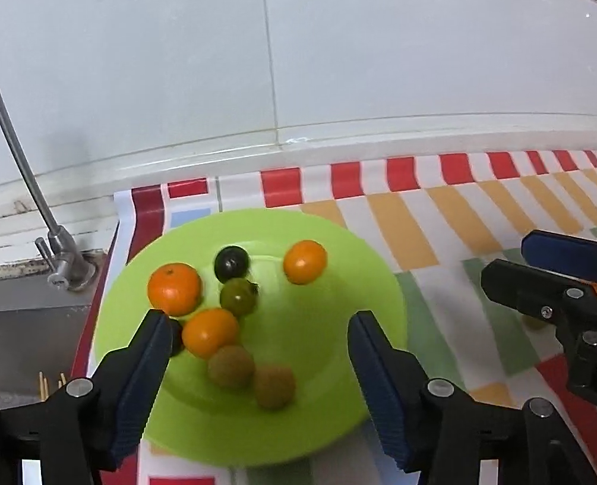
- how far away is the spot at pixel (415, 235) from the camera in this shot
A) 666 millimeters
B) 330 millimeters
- B)
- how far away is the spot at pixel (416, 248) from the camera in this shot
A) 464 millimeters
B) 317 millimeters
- B)
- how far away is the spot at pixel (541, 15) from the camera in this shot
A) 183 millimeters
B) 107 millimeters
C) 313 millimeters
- C)
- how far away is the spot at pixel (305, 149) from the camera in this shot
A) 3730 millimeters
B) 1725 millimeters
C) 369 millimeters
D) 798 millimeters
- C)
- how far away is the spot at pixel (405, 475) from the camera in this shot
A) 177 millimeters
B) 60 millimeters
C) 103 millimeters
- A)
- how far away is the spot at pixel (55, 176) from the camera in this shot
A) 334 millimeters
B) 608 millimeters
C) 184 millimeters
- A)
